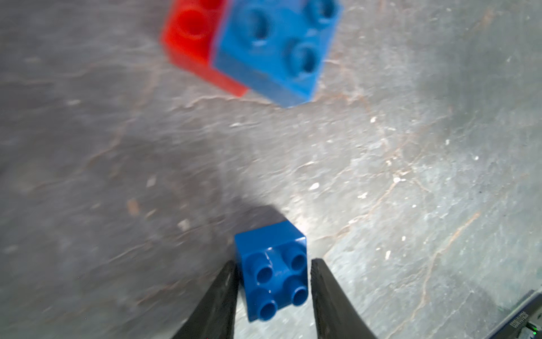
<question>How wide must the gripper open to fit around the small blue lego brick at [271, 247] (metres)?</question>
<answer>Approx. 0.030 metres</answer>
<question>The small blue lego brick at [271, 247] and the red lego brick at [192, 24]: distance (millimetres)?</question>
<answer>Approx. 85 millimetres</answer>
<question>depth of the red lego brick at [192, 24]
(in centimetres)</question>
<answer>Approx. 6.1 centimetres</answer>
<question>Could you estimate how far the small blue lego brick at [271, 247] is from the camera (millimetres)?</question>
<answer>Approx. 85 millimetres</answer>
